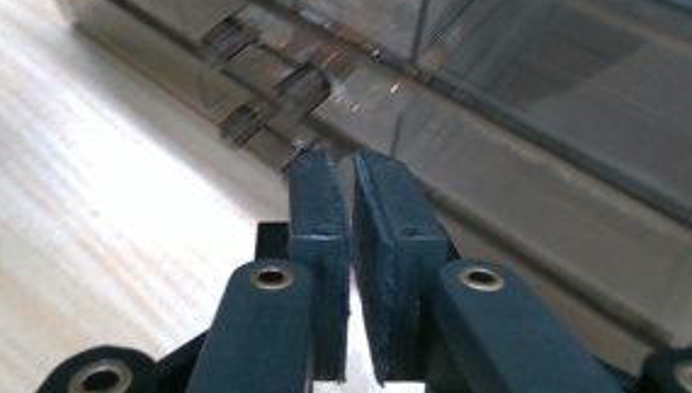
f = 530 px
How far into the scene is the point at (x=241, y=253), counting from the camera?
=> 15.9 centimeters.
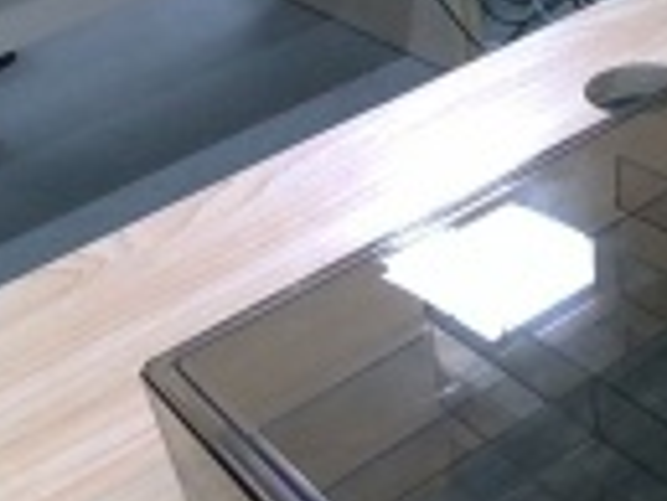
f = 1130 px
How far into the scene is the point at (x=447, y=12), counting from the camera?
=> 174.3 centimeters.
